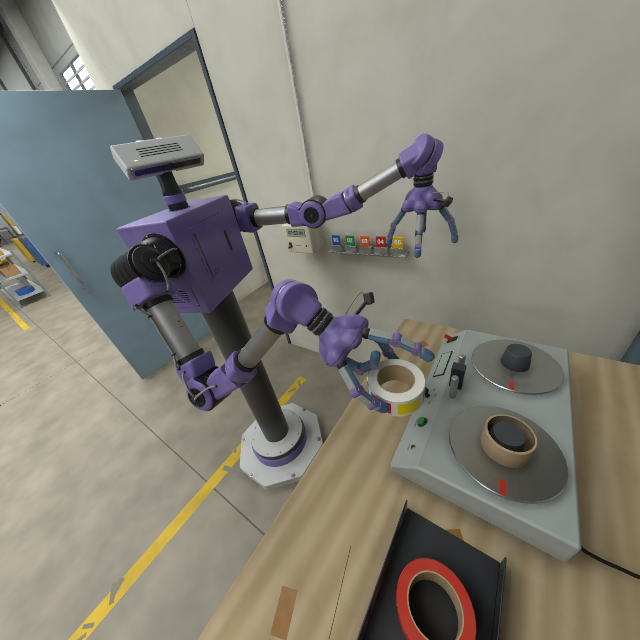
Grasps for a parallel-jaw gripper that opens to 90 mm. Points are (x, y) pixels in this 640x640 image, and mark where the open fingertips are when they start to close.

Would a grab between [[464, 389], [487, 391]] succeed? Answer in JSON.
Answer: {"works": false, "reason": "misses"}

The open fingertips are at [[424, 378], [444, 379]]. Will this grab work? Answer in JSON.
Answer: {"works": false, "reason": "misses"}

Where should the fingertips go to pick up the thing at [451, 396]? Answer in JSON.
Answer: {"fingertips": [[443, 385], [464, 387]]}

